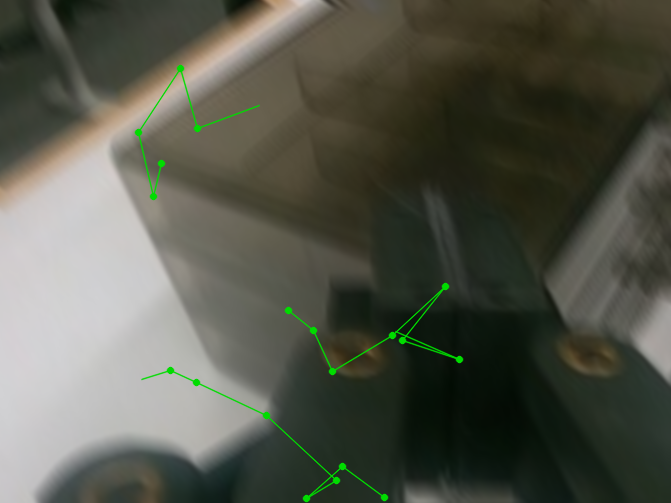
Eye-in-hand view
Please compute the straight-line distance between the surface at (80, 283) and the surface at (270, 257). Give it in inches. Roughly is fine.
7 inches

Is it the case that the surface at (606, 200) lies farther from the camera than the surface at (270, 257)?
no

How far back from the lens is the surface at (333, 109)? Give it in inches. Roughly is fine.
10 inches

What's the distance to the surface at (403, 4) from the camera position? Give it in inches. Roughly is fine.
12 inches

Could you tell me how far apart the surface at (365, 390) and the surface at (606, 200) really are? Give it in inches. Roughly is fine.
4 inches

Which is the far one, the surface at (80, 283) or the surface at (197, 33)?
the surface at (197, 33)

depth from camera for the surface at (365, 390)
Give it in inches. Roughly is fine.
3 inches

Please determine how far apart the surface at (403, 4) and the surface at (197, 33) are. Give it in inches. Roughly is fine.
86 inches

